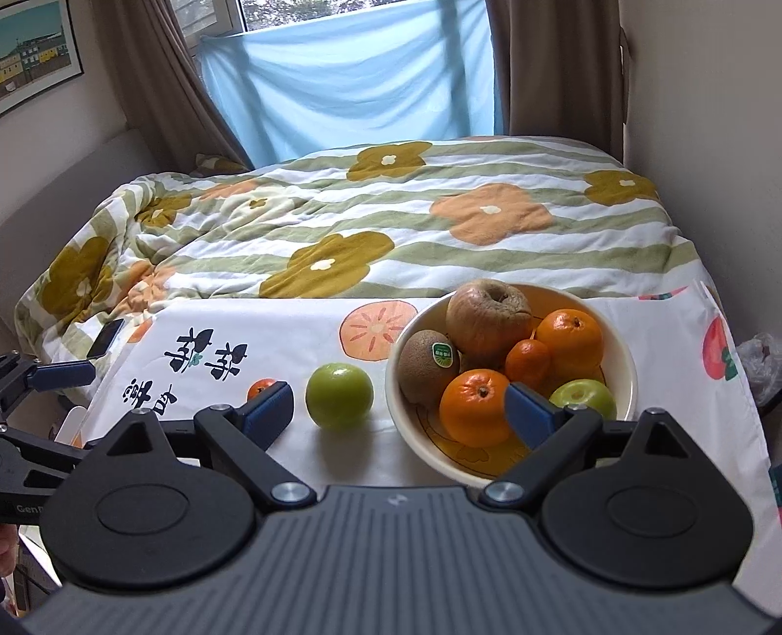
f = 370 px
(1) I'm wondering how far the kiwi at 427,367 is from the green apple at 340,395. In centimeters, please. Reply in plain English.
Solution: Straight-line distance, the green apple at 340,395 to the kiwi at 427,367: 6.9 centimeters.
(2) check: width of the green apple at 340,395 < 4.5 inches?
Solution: Yes
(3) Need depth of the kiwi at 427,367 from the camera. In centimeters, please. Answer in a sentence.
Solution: The distance from the camera to the kiwi at 427,367 is 26.8 centimeters.
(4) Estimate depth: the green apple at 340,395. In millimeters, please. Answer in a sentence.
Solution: Seen from the camera, the green apple at 340,395 lies at a depth of 265 millimeters.
